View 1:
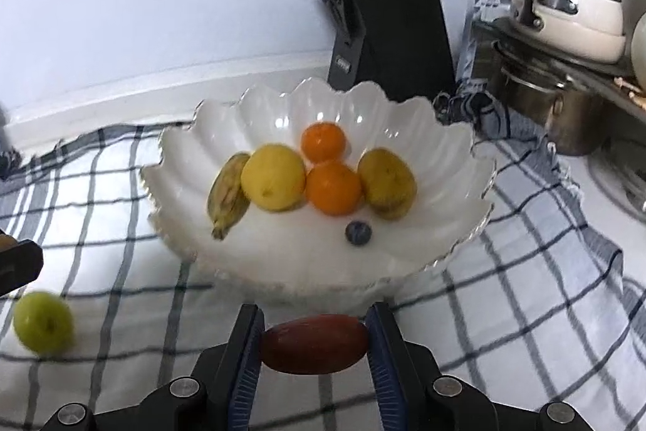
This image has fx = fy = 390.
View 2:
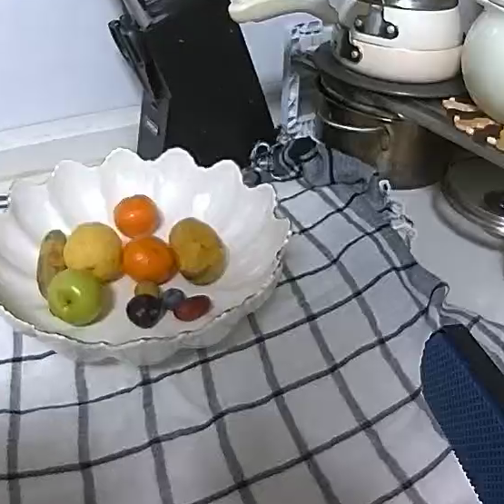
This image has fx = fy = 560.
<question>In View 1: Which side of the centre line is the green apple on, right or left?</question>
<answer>left</answer>
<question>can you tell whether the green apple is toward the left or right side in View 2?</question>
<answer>left</answer>
